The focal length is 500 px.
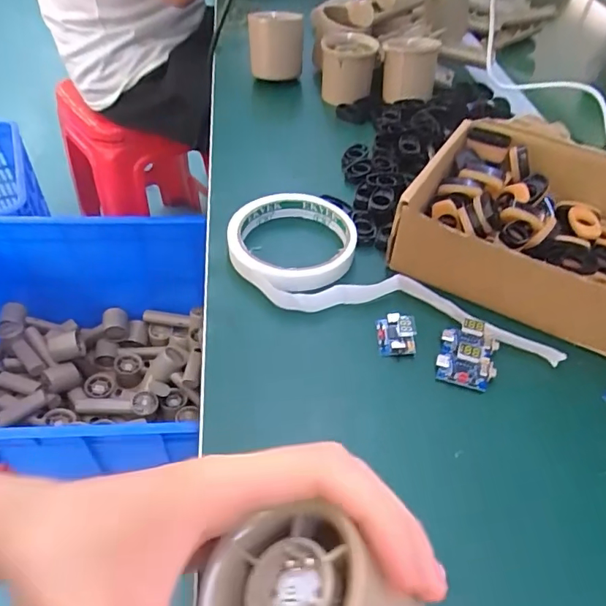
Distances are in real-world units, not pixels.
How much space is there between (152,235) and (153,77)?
0.280 meters

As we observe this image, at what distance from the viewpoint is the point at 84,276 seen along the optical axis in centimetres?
102.7

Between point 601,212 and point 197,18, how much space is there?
2.509 feet

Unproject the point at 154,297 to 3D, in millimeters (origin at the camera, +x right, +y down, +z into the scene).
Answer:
(-320, -11, 1076)

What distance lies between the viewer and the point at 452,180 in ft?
1.248

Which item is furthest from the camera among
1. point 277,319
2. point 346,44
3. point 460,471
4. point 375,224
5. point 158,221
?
point 158,221

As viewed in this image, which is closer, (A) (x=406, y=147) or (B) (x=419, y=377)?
(B) (x=419, y=377)

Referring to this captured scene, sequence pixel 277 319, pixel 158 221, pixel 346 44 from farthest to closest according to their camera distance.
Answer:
pixel 158 221, pixel 346 44, pixel 277 319

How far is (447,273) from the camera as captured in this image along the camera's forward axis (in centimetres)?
33.4

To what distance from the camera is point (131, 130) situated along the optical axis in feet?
3.122

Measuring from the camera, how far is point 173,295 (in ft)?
3.551

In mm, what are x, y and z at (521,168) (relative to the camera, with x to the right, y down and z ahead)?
(168, -102, 392)

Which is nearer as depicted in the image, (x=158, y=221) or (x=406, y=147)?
(x=406, y=147)

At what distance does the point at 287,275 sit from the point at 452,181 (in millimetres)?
150

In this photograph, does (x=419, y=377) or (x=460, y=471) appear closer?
(x=460, y=471)

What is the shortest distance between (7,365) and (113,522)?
0.960m

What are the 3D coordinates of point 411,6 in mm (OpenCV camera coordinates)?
(119, -324, 573)

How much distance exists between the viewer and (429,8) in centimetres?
59.9

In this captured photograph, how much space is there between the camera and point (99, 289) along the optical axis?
1053mm

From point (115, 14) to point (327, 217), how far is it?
71.9 cm

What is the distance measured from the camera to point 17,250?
0.966 metres

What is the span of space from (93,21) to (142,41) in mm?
78

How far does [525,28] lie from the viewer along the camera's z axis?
685 mm
